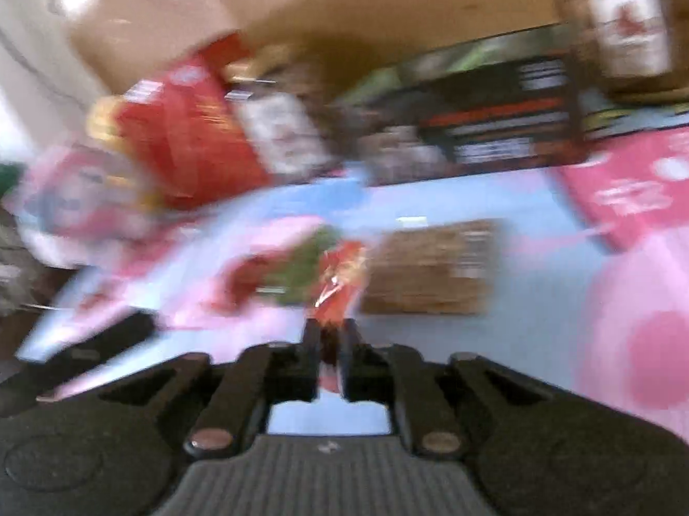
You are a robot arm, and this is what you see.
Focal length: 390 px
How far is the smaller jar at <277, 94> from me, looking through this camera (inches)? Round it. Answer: 15 inches.
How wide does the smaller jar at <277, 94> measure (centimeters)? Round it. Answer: Close to 10 centimeters.
